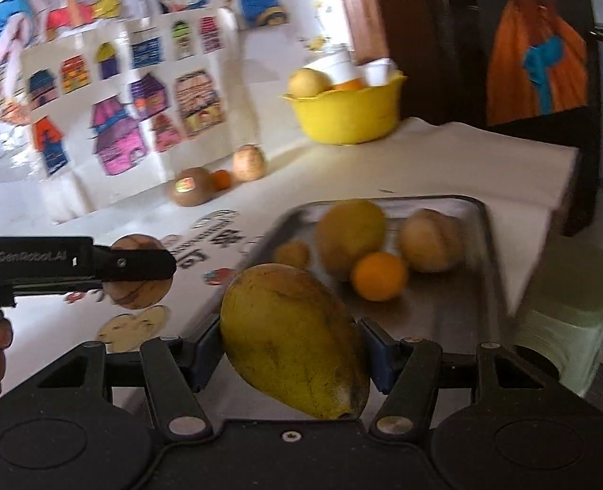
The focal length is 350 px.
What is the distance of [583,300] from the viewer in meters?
0.470

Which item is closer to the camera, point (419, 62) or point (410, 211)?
point (410, 211)

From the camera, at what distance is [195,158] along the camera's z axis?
525 mm

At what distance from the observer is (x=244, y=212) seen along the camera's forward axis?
424 mm

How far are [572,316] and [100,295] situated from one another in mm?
697

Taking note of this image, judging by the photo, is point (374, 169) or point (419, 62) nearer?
point (374, 169)

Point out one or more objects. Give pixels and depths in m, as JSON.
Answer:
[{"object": "tray", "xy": [484, 244], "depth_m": 0.238}, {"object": "mango", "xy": [294, 345], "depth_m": 0.107}]

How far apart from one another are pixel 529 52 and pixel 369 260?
956mm

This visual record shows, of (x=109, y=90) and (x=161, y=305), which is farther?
(x=109, y=90)

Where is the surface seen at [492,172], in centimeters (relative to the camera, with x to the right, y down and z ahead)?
(22.9, -8.6, 37.2)

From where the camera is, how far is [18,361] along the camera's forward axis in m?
0.245

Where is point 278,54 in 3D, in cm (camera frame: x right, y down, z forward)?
(-4.0, -35.0, 58.4)

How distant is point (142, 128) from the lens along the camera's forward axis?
0.457 metres

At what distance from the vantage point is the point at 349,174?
45.5 centimetres

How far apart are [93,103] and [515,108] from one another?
98.5 cm

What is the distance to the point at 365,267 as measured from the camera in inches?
8.98

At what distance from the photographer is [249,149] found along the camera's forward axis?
1.625 feet

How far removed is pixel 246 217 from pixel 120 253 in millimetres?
249
